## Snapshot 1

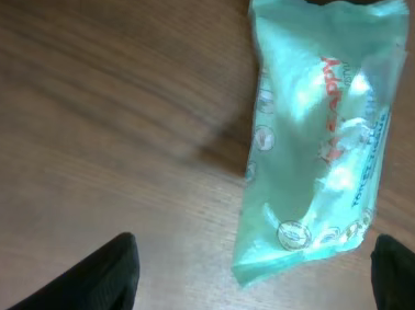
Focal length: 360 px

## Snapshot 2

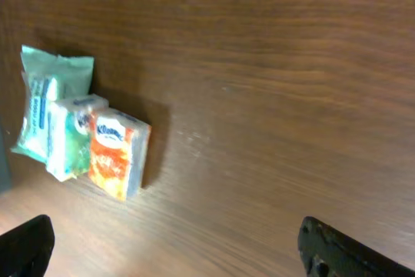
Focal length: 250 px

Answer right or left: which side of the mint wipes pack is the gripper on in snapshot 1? Left.
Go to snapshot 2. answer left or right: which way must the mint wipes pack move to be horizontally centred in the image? Right.
